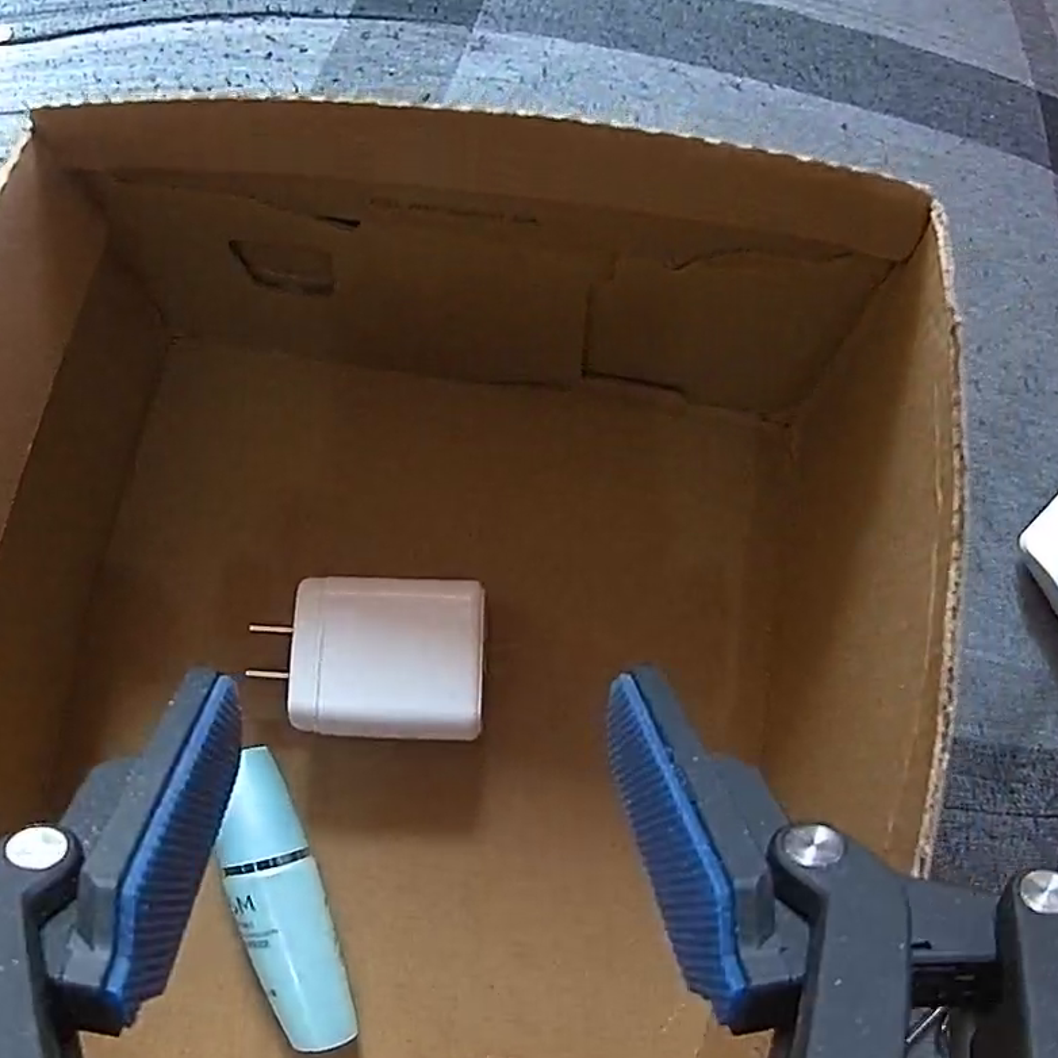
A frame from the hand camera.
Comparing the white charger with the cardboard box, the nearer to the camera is the white charger.
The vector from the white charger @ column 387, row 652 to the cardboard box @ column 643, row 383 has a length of 11 centimeters.
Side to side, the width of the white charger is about 5 centimeters.
